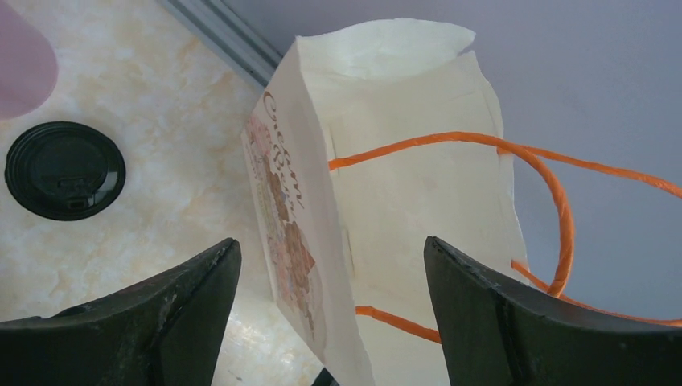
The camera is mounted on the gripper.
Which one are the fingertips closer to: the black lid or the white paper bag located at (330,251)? white paper bag
